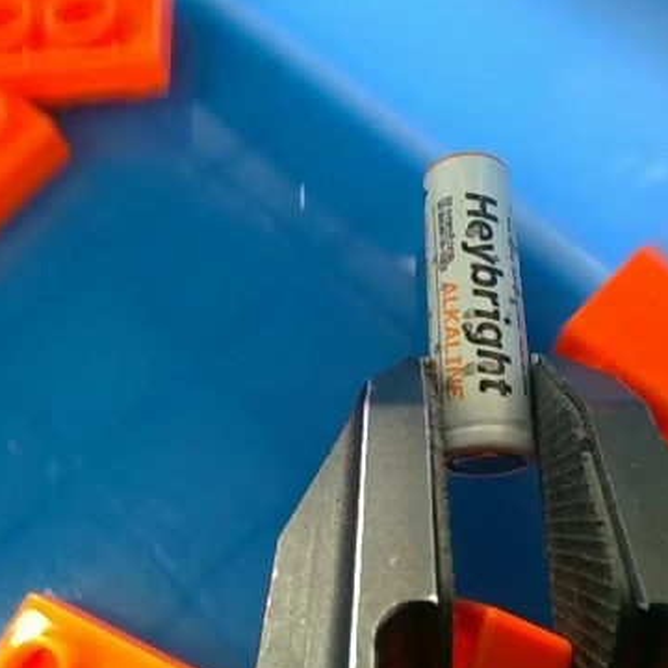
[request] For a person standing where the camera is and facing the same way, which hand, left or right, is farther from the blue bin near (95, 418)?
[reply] Right
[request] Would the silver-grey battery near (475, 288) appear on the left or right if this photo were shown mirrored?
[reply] Left
